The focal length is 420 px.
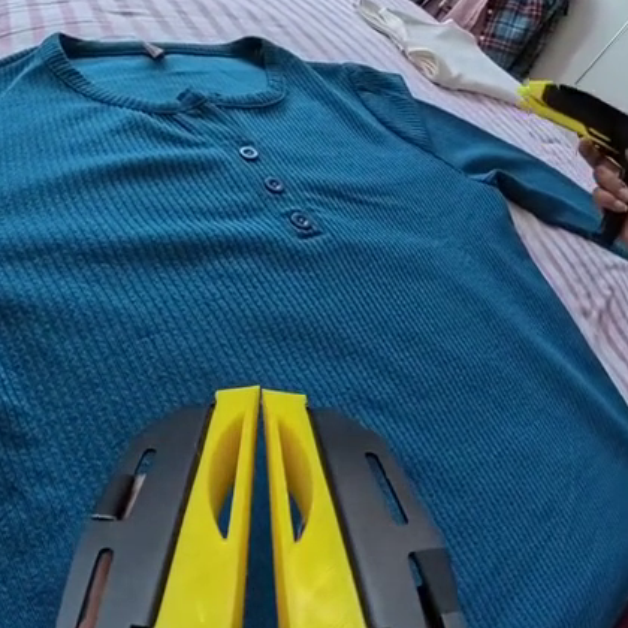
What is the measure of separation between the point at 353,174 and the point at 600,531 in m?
0.479

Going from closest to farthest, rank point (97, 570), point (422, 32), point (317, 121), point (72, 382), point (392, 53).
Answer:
point (97, 570) → point (72, 382) → point (317, 121) → point (392, 53) → point (422, 32)

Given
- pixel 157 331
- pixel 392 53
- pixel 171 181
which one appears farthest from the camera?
pixel 392 53

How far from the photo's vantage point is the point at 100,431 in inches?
8.85

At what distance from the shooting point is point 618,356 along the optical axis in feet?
1.892

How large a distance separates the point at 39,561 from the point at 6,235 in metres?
0.233

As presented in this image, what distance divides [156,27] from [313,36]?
12.42 inches

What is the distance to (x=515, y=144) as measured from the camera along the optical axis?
0.838m

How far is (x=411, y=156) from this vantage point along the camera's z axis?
565 mm

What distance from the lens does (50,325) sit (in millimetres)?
243

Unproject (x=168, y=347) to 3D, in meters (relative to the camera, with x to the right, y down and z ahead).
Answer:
(-0.098, 0.021, 0.271)

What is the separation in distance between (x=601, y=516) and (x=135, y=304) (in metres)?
0.505

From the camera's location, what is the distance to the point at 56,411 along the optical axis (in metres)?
0.218

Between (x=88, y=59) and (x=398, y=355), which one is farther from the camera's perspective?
(x=88, y=59)

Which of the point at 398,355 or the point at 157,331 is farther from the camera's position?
the point at 398,355

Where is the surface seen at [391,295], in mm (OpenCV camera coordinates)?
(72, -19, 394)

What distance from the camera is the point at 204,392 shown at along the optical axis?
26.4cm

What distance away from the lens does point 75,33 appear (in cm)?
47.0

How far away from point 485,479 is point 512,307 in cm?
22.2

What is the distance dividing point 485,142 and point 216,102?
49.3 centimetres

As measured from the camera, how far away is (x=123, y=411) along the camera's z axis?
0.776ft

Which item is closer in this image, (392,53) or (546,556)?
(546,556)

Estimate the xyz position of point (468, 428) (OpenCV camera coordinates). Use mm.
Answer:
(140, 96, 353)
